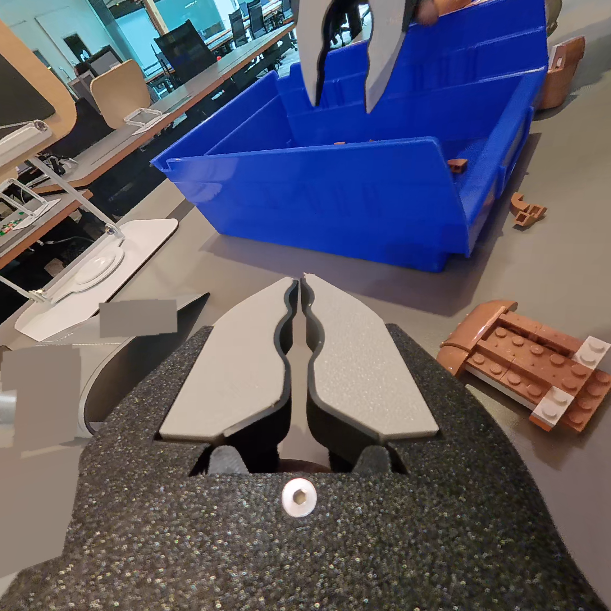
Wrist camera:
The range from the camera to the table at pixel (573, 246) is 18.6 centimeters.
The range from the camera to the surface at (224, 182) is 24.7 centimeters.
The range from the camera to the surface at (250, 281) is 28.0 centimeters.
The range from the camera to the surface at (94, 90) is 142.3 centimeters.
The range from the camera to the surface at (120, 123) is 163.3 centimeters.
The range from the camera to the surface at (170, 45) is 246.9 centimeters.
